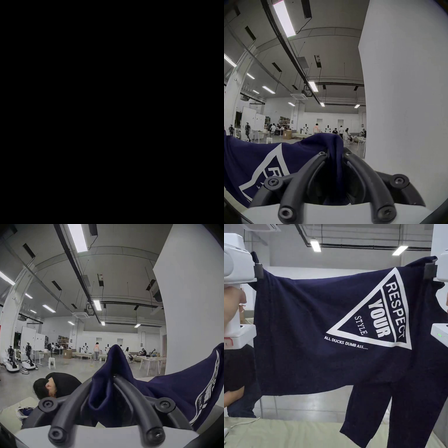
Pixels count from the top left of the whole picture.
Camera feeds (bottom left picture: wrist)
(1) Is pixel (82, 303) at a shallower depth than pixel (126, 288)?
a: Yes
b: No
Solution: b
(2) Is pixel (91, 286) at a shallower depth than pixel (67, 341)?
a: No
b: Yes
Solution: b
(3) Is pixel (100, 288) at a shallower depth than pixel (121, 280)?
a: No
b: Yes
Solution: a
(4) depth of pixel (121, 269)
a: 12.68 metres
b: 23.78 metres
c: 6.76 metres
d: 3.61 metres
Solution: d
